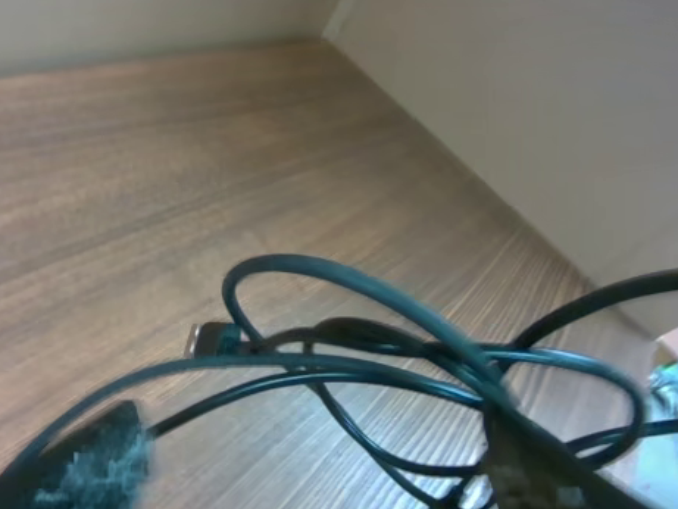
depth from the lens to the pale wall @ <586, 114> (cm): 72
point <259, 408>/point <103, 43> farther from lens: point <103, 43>
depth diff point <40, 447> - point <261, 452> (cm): -8
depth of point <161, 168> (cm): 51
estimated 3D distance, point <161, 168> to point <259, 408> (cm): 28
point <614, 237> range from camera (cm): 76
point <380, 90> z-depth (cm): 87
